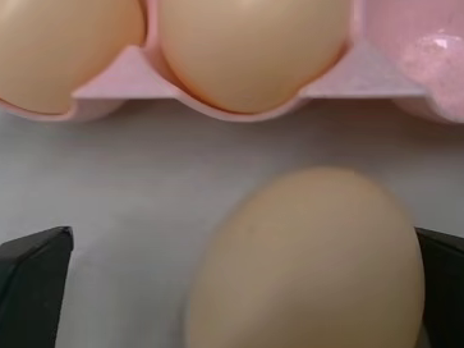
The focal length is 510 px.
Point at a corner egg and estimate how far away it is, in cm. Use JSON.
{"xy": [255, 0], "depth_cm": 8.2}
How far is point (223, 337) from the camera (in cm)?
7.5
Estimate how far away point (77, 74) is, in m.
0.10
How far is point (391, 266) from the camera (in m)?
0.07
